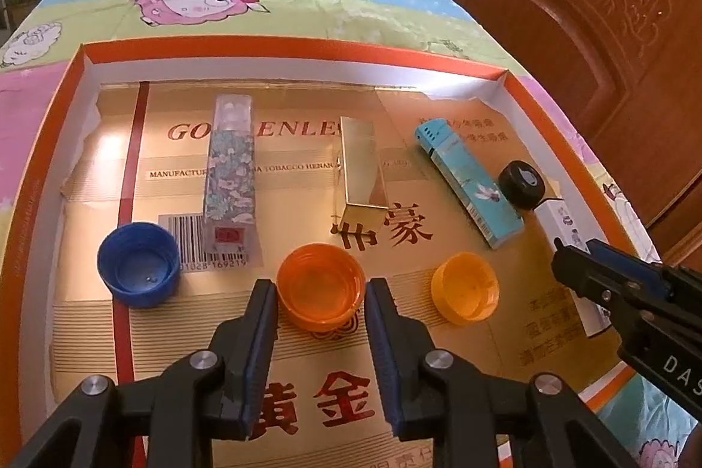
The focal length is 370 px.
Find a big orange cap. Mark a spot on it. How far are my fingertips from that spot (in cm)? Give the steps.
Where the fingertips would meet: pixel (322, 290), depth ≈ 13.1 cm
Big orange cap: pixel (322, 284), depth ≈ 12.5 cm
Ahead = object depth - fingertip depth = 12.5 - 13.1 = -0.6 cm
Right of the fingertips ≈ 0.0 cm
Down from the fingertips ≈ -0.4 cm
Straight-line distance = √(ahead² + right² + down²) = √((-0.6)² + 0.0² + (-0.4)²) = 0.7 cm
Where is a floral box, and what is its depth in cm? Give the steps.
Position in the image: (231, 184)
Edge pixels: (205, 174), (254, 174)
Size in the image = 254 - 205 = 49 px
Actual size ≈ 1.9 cm
Depth = focal length × actual size / size in the image = 370 × 1.9 / 49 = 14.3 cm
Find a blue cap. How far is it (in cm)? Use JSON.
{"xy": [138, 265], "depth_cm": 12.1}
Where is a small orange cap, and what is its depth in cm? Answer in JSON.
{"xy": [465, 288], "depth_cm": 14.6}
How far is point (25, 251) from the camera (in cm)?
9.8
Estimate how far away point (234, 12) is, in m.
0.283
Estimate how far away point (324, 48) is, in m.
0.209
